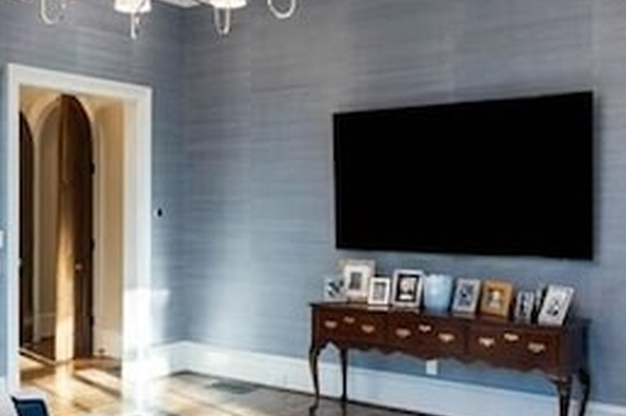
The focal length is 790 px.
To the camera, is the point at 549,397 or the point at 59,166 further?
the point at 59,166

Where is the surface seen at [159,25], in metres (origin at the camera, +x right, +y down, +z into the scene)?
(-1.26, -1.47, 6.27)

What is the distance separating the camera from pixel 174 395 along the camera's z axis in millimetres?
5708

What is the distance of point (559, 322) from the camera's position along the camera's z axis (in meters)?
4.67

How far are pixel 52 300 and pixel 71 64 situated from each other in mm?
3433

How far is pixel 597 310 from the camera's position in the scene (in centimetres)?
484

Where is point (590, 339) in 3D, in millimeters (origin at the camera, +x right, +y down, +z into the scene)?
(1588, 769, 4865)

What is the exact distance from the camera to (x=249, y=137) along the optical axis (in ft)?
20.2

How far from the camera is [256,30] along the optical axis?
6.14 meters

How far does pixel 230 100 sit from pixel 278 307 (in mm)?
1680

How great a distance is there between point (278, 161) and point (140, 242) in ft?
4.21

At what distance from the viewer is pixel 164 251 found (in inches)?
250

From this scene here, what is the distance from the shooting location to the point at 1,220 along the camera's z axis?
4.98 metres

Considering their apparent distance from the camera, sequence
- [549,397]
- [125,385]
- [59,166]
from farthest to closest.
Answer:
[59,166], [125,385], [549,397]

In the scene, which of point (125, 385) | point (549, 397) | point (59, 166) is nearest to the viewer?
point (549, 397)

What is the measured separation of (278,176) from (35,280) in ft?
11.1

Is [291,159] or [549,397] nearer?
[549,397]

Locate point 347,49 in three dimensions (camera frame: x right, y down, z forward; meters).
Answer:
(0.21, -1.13, 5.72)

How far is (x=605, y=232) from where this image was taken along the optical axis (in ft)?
15.8

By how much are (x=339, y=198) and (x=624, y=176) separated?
5.97 ft

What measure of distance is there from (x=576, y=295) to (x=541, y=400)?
2.21 ft

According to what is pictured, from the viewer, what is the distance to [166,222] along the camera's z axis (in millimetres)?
6360
